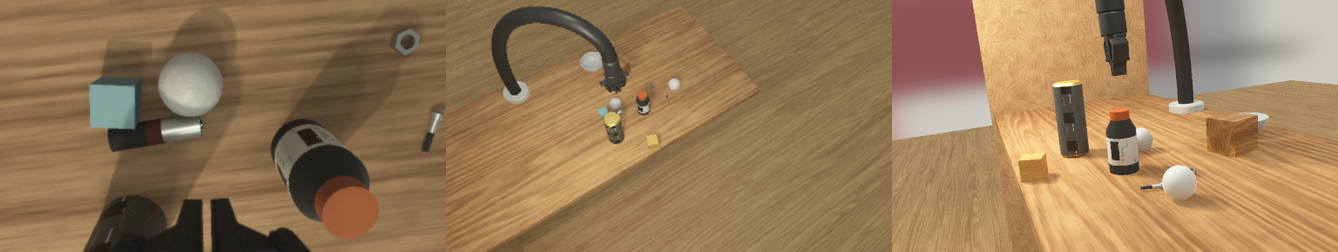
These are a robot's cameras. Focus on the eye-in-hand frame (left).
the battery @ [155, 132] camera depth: 10.2 inches
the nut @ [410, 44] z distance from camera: 10.5 inches
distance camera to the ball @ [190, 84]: 8.9 inches
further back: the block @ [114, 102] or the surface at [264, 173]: the surface at [264, 173]
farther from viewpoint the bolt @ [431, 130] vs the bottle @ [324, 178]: the bolt
